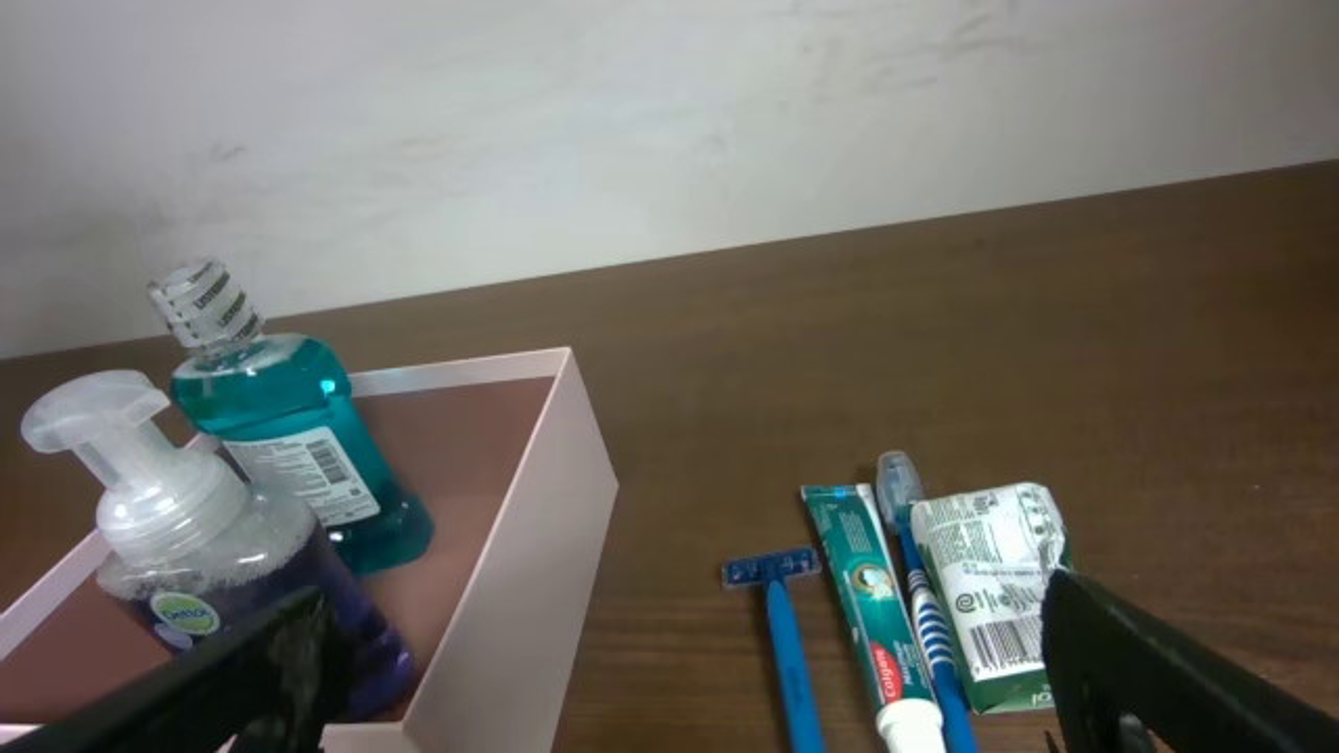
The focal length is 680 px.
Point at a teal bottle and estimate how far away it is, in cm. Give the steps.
Position in the image: (262, 390)
Opposite edges: (154, 282), (427, 545)
Apparent size = √((427 - 154)² + (545 - 282)²) = 379 px
Physical size ≈ 17.6 cm
Distance from the camera = focal length × physical size / apparent size = 680 × 17.6 / 379 = 31.6 cm
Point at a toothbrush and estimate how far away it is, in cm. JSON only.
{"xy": [900, 482], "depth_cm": 30.5}
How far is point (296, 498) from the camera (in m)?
0.269
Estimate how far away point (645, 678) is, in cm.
27.6
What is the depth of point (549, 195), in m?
0.618
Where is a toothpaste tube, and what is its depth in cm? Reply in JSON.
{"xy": [909, 720], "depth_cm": 21.9}
